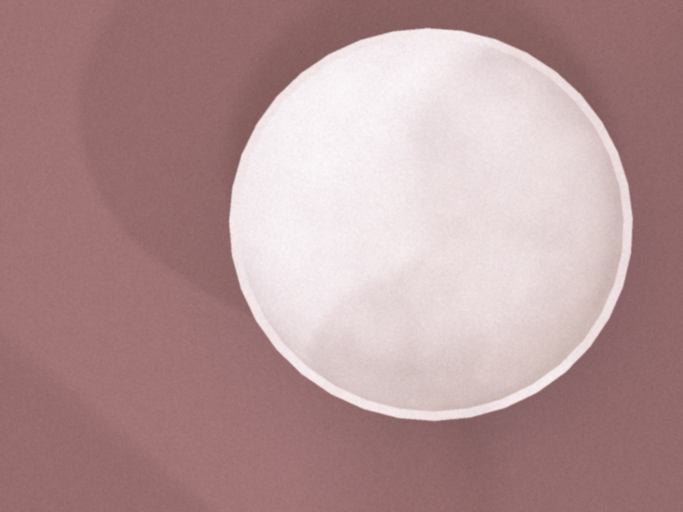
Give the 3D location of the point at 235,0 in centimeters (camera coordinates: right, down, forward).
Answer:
(-3.9, -9.4, 71.9)

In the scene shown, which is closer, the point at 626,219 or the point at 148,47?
the point at 626,219

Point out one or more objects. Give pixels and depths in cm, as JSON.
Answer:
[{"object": "bowl", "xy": [430, 224], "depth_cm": 69.6}]

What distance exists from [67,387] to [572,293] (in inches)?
7.12

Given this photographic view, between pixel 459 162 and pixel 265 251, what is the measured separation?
0.08 metres

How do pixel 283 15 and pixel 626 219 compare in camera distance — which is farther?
pixel 283 15

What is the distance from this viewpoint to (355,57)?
0.68m

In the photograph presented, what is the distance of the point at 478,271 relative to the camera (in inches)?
27.26

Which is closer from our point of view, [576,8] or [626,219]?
[626,219]

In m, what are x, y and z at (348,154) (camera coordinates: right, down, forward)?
(0.003, -0.036, 0.699)

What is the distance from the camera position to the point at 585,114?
673 mm

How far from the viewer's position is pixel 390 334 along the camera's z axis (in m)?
0.69

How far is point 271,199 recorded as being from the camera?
2.248 ft

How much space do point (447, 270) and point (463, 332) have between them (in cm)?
2.3

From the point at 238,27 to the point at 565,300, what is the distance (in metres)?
0.16

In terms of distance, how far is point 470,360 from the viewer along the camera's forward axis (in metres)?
0.68

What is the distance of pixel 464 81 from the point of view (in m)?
0.69

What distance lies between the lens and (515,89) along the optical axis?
69.0cm
